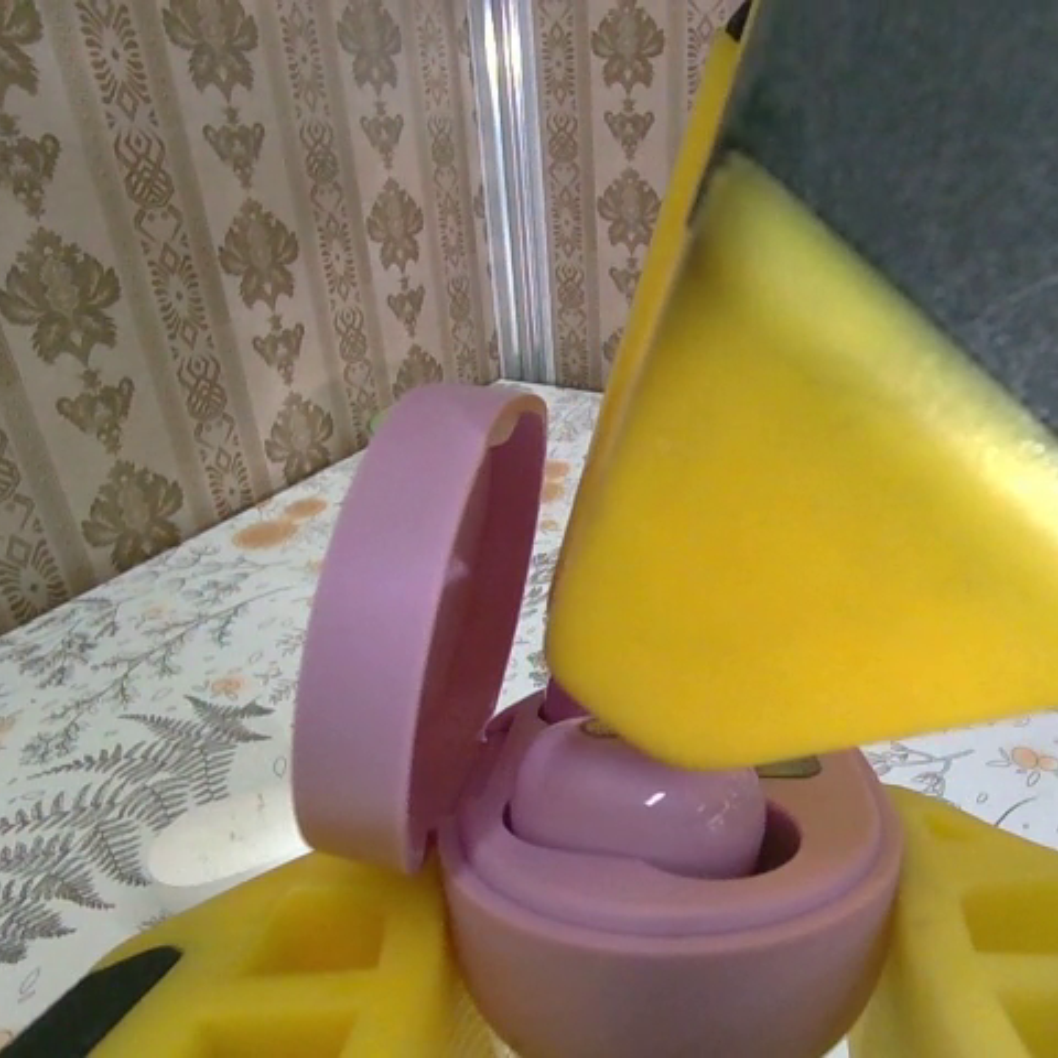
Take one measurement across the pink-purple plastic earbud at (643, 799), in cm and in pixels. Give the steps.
Real size ≈ 2.0 cm
Edge pixels: (516, 773), (764, 825)
Size in the image = √((764 - 516)² + (825 - 773)²) = 253 px
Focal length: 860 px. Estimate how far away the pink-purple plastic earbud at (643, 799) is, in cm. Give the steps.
Depth = focal length × real size / size in the image = 860 × 2.0 / 253 = 6.8 cm
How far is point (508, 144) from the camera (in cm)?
78.5
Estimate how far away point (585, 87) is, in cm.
75.4
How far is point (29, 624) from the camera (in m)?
0.47
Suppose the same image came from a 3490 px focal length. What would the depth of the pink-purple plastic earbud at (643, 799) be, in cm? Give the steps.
Depth = focal length × real size / size in the image = 3490 × 2.0 / 253 = 27.6 cm
